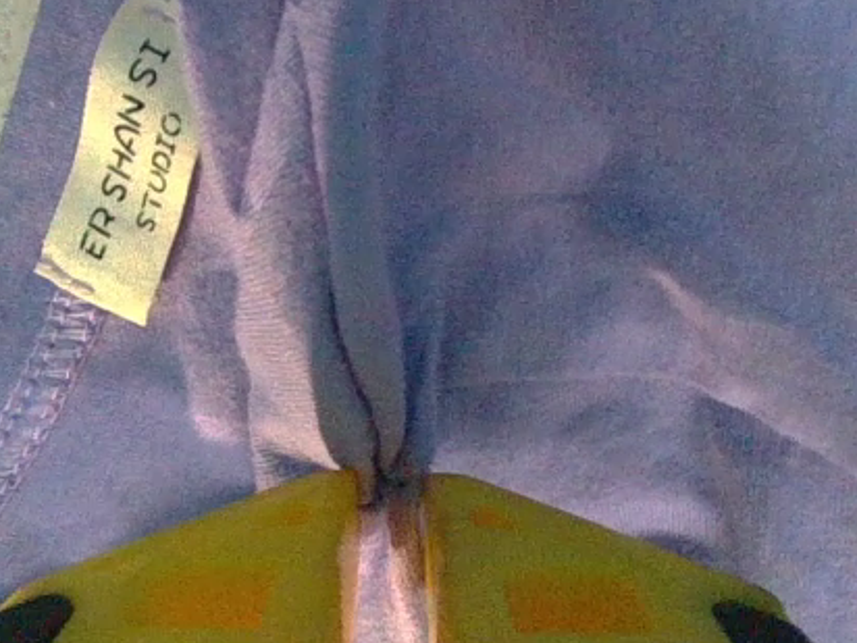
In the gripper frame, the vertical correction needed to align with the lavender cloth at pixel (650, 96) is 4.3 centimetres up.
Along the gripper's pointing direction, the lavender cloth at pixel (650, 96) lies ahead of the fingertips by 2.3 centimetres.
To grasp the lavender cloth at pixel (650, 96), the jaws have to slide right.
